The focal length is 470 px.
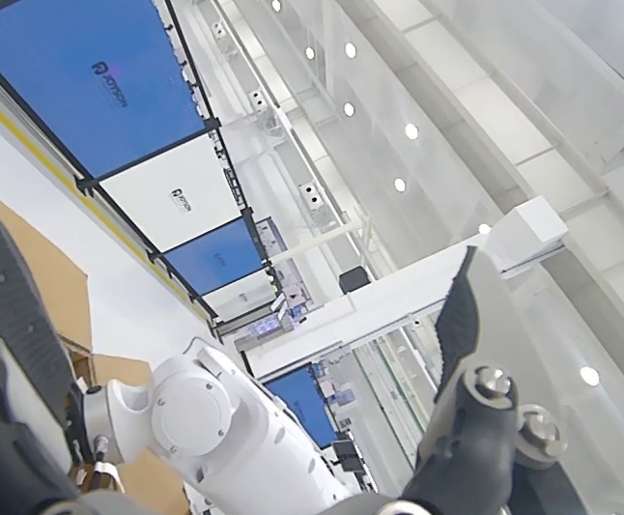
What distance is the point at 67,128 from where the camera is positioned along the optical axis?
8.910ft

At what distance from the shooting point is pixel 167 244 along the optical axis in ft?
14.081

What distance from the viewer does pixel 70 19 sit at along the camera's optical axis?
218.3 cm

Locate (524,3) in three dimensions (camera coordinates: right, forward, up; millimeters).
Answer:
(2296, 5154, 2761)

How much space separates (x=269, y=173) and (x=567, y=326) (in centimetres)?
453.5

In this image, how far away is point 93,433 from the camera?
1.310 feet

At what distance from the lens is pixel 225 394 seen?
1.424 ft

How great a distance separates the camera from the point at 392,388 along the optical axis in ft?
25.312

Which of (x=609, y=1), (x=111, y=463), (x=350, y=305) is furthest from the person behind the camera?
(x=350, y=305)

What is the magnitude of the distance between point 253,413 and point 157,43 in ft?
8.750

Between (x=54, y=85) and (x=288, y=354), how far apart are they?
4749 millimetres

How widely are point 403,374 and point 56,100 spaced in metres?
6.601

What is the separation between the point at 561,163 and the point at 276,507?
19.908ft

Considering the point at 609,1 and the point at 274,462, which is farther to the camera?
the point at 609,1

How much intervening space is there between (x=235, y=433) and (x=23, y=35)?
2567mm

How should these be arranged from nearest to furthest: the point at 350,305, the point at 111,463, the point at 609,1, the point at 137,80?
the point at 111,463 < the point at 137,80 < the point at 609,1 < the point at 350,305

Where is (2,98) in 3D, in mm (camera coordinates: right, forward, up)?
(-1787, 2365, 927)

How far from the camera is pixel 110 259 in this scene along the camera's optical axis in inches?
126.50

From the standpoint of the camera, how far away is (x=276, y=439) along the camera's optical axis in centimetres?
45.5

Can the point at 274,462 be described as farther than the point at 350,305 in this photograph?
No

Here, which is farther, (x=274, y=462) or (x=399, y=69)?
(x=399, y=69)

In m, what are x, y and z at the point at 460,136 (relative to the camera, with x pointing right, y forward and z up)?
(1.926, 6.322, 1.591)

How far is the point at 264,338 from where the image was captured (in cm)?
667.0
